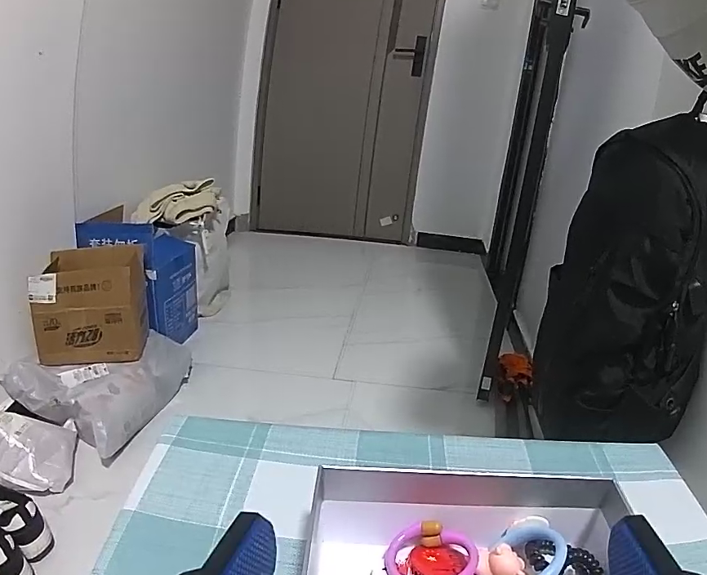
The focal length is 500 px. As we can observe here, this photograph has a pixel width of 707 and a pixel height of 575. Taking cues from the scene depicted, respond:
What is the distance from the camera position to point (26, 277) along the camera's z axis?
3.333 ft

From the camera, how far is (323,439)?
38.8cm

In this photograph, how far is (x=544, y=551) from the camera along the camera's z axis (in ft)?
0.842

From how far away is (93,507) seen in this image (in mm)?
795

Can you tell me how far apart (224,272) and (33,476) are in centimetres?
101.6

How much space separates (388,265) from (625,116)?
1.442 metres

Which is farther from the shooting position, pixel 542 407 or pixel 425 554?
pixel 542 407

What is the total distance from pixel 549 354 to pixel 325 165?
202.9 cm

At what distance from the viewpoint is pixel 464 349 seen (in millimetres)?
1501

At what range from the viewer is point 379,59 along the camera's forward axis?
229.5 centimetres

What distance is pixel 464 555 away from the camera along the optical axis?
0.858ft

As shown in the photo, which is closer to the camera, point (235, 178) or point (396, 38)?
point (396, 38)

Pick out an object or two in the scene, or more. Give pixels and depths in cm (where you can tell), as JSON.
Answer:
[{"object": "dark bead bracelet", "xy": [584, 568]}, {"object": "light blue ring", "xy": [535, 548]}, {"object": "black backpack", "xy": [645, 278], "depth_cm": 47.6}, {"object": "purple ring", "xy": [424, 554]}]

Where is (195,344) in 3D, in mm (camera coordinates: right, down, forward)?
(-466, 149, 1426)

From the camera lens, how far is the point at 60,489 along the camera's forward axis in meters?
0.811

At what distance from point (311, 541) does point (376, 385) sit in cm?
107.6

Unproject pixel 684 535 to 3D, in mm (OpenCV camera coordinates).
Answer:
(240, 174, 276)

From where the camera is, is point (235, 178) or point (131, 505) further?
point (235, 178)
